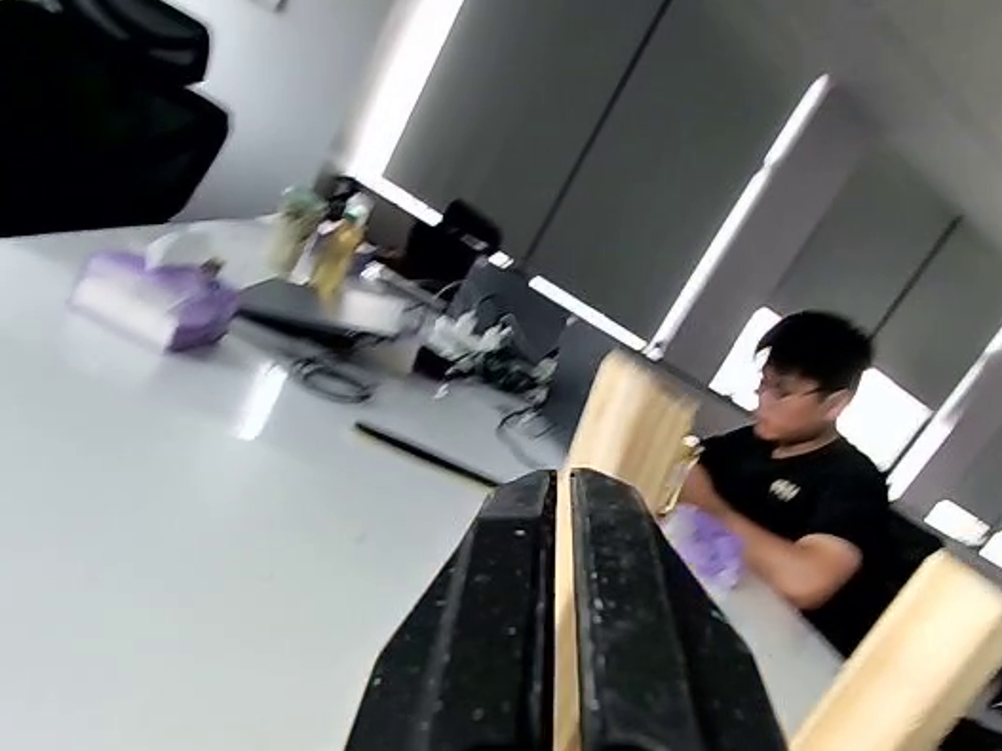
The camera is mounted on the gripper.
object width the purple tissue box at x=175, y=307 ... 8 cm
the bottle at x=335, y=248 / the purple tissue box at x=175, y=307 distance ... 61 cm
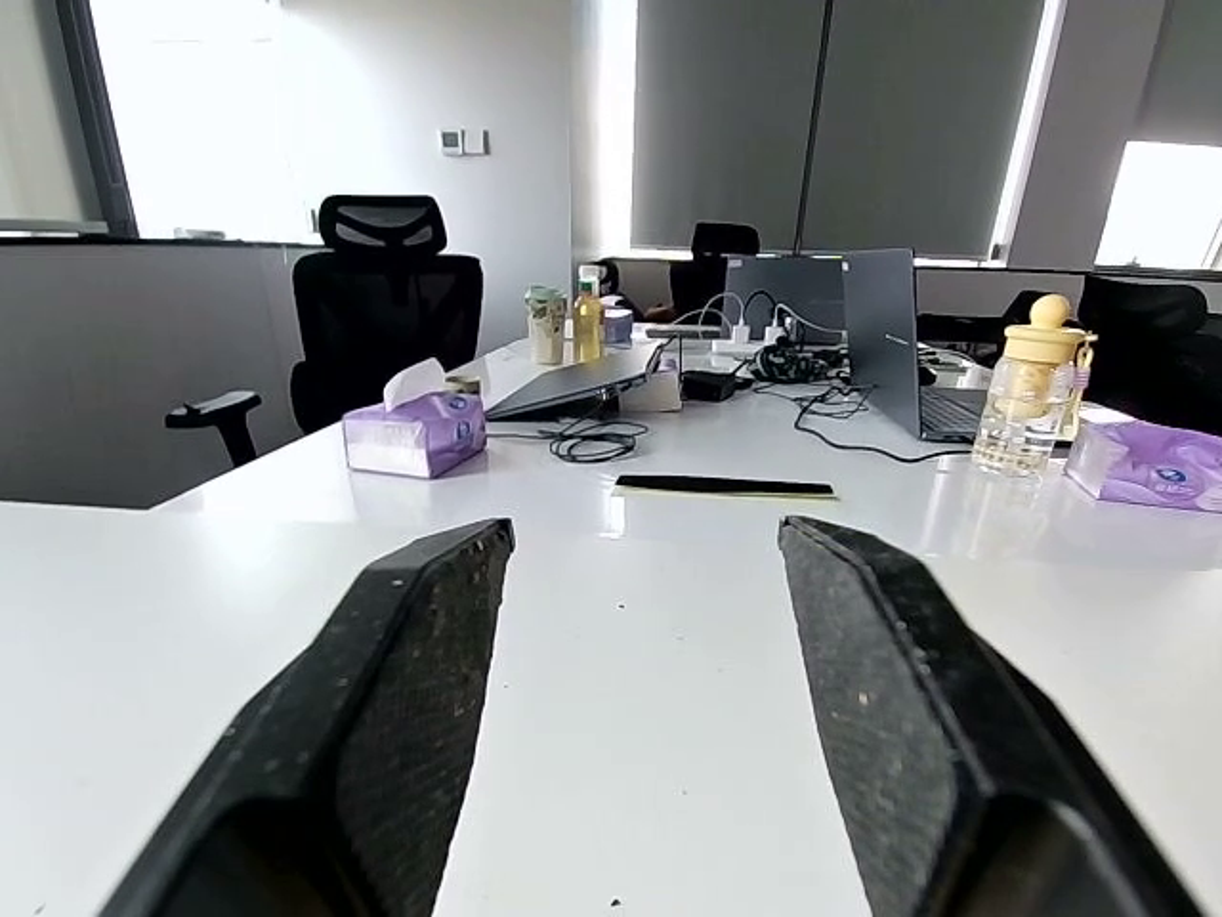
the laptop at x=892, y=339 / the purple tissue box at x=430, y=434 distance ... 61 cm
